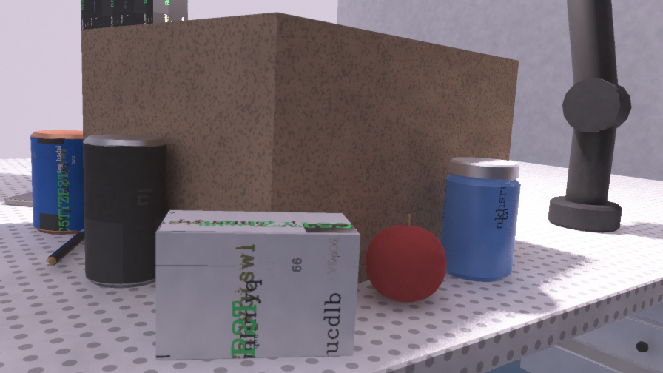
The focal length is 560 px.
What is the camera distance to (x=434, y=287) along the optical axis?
1.464 feet

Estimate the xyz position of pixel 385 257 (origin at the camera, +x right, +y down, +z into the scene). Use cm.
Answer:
(4.3, 5.6, 44.1)

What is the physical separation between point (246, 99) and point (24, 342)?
0.22 m

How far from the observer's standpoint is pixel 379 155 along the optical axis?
50.0 centimetres

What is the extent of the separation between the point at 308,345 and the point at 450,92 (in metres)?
0.33

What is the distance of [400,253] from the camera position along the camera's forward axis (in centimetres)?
43.7

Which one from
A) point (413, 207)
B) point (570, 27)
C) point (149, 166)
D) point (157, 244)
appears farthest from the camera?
point (570, 27)

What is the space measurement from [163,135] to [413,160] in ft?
0.77

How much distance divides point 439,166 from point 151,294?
1.009ft

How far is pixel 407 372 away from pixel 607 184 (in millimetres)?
555

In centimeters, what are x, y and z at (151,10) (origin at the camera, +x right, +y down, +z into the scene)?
(-24.5, -23.9, 76.4)

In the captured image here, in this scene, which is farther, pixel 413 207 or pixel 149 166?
pixel 413 207

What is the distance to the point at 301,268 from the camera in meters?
0.35

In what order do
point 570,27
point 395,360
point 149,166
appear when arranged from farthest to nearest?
point 570,27, point 149,166, point 395,360

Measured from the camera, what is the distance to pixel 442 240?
0.55 m

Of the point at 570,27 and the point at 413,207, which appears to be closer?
the point at 413,207

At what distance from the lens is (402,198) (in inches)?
21.15

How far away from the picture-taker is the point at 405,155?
53.1 centimetres

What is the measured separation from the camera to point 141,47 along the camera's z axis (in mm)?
509

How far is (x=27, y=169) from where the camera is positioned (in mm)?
1071

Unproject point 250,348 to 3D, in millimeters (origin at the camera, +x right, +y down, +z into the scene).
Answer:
(-50, 101, 349)

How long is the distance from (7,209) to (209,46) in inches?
17.85

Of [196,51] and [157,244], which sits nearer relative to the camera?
[157,244]
